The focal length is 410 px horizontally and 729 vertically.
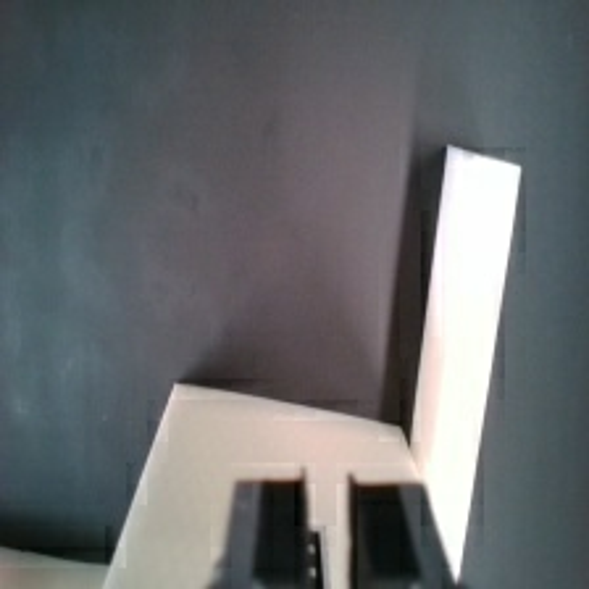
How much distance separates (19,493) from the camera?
0.722 ft

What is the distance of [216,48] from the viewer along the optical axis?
0.192 m

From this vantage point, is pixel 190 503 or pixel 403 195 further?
pixel 403 195

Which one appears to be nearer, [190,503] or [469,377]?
[190,503]

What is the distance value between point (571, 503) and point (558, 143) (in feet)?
0.378

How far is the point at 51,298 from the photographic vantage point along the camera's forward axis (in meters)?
0.205

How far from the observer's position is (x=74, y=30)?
0.617 feet

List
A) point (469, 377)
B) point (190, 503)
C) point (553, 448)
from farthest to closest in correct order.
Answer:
point (553, 448)
point (469, 377)
point (190, 503)

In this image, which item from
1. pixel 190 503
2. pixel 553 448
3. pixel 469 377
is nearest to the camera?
pixel 190 503

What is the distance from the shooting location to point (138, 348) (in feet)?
0.692

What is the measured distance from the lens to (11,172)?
19.6 cm

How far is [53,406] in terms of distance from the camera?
0.214 m

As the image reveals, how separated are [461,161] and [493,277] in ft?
0.104

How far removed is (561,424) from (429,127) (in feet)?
0.391

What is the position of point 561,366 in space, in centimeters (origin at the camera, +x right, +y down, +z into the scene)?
(13.9, 2.3, 22.1)

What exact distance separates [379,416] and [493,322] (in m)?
0.064

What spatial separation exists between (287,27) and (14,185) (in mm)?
136

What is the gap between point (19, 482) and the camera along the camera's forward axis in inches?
8.63

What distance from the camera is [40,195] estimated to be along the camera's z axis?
19.8cm

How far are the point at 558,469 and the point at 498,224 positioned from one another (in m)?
0.107

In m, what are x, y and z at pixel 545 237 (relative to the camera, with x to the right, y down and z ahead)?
(0.124, -0.015, 0.210)

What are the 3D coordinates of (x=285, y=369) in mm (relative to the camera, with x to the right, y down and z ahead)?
(-7, 23, 215)

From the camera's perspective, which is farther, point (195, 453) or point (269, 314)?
point (269, 314)
